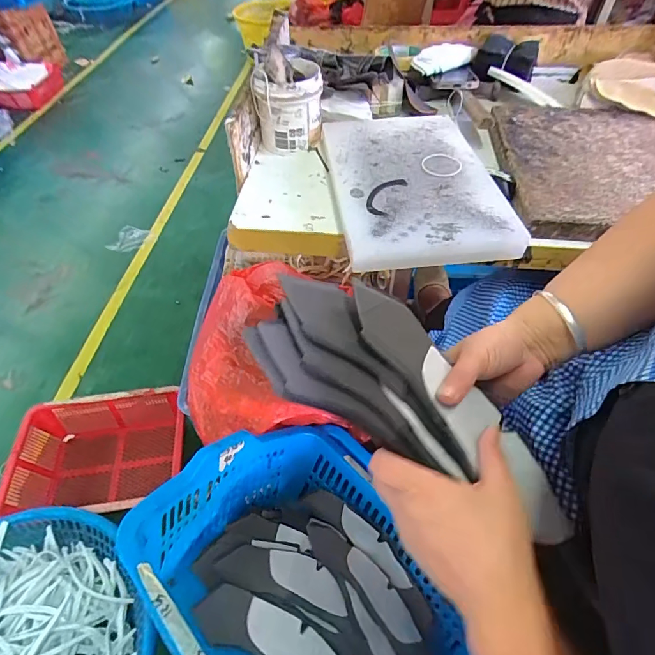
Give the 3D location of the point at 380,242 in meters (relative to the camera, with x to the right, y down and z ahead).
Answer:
(0.057, -0.091, 0.443)

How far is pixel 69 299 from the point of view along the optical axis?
1393mm

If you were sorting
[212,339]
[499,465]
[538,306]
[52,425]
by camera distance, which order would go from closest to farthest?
1. [499,465]
2. [538,306]
3. [212,339]
4. [52,425]

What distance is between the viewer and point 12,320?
4.451ft

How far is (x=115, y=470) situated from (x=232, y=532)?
505 millimetres

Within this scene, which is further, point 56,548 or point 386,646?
point 56,548

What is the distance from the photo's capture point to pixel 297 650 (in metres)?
0.607

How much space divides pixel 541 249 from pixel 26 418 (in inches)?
45.90

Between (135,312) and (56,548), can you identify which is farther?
(135,312)

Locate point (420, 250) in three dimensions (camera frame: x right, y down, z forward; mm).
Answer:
(100, -83, 441)

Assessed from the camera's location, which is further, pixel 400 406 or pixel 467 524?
pixel 400 406

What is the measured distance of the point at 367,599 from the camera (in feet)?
2.220

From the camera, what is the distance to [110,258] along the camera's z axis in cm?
151.4

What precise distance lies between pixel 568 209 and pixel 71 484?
1279 millimetres

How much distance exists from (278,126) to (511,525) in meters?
0.551

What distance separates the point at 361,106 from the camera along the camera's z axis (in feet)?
2.117

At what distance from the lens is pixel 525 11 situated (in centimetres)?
119.4

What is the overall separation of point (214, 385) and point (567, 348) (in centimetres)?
61.8

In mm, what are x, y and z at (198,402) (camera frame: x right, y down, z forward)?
(-251, 146, 800)

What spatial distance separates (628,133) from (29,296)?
1.693 meters

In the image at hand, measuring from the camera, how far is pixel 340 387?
0.306 m

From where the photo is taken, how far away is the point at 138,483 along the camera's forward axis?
1005 mm

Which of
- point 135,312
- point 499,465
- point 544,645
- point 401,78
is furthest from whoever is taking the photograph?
point 135,312
